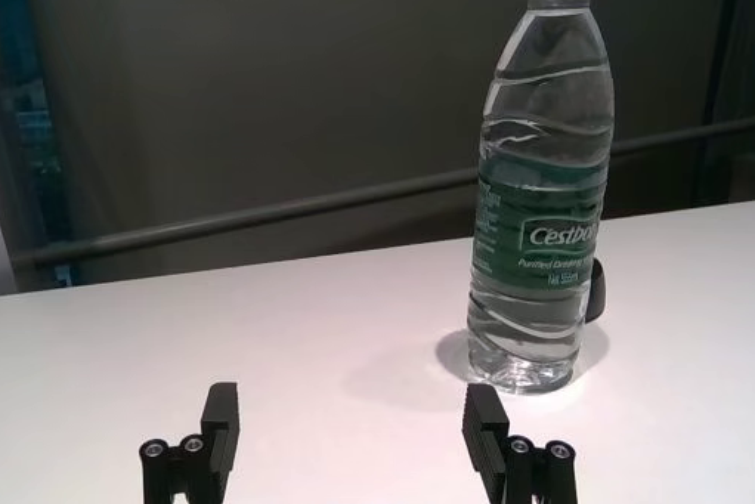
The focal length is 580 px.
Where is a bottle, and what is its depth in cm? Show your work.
Pixel: (548, 107)
Edges: (480, 160), (606, 176)
Size in pixels = sqrt((606 - 480)^2 + (176 - 160)^2) = 127 px
Actual size ≈ 6.0 cm
Depth = focal length * actual size / size in pixels = 580 * 6.0 / 127 = 27.4 cm
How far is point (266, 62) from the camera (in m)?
0.86
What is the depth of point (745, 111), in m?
1.31
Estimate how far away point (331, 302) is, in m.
0.43
